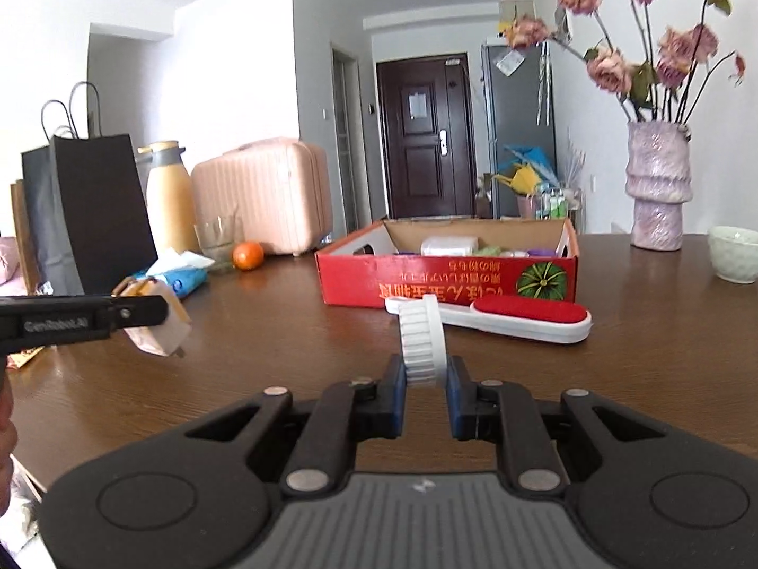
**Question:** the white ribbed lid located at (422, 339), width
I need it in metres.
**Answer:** 0.015m

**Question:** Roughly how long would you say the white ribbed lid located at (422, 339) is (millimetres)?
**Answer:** 31mm

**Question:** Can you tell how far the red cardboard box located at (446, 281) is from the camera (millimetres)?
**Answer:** 458mm

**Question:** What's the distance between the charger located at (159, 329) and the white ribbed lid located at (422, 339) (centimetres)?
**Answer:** 15.5cm

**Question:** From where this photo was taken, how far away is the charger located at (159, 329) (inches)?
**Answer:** 7.2in

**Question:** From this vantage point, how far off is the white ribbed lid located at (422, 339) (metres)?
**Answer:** 0.134m

